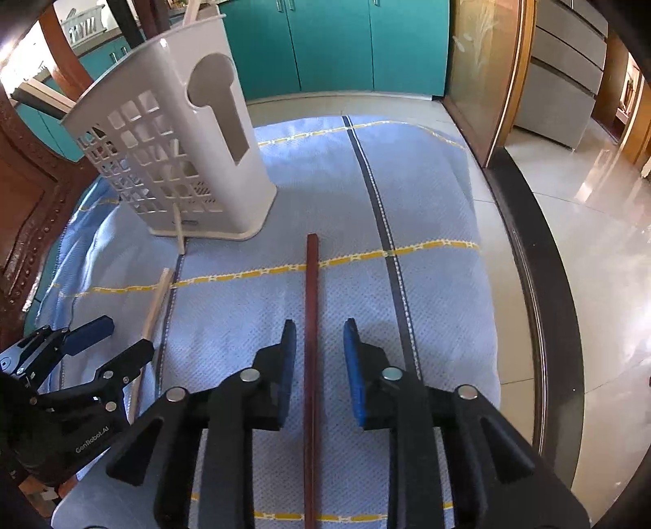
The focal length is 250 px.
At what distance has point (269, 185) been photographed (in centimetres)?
20.7

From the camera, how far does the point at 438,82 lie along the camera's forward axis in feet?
3.81

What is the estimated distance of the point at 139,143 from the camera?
0.12m

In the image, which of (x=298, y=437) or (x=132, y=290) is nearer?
(x=298, y=437)

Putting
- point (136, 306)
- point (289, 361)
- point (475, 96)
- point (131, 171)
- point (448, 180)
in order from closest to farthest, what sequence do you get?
point (289, 361) → point (131, 171) → point (136, 306) → point (448, 180) → point (475, 96)

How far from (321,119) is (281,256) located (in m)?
0.19

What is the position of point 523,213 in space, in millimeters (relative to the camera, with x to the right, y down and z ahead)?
(752, -193, 703)

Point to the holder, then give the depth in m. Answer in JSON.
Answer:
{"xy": [175, 154], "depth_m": 0.126}

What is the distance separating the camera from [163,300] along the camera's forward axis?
170 millimetres

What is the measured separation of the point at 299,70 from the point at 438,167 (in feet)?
5.27

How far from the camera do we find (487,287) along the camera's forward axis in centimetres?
14.2

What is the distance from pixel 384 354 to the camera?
0.308 ft

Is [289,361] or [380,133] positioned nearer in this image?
[289,361]

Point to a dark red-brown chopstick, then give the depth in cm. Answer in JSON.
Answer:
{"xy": [311, 346], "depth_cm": 13.7}

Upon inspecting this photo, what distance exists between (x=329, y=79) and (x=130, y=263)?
1.66 meters

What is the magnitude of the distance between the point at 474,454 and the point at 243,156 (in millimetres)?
201

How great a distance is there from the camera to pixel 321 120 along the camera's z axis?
0.26 meters

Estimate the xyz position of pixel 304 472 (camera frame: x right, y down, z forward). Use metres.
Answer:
(-0.009, 0.111, 0.099)

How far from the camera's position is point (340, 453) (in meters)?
0.10
